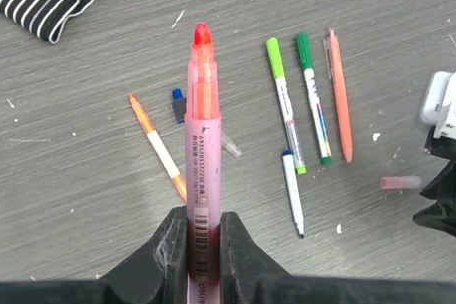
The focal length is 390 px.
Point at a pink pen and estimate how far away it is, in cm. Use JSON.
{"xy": [202, 118], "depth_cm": 11.0}
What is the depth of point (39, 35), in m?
0.368
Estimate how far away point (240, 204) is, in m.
0.381
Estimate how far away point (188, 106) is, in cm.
11.2
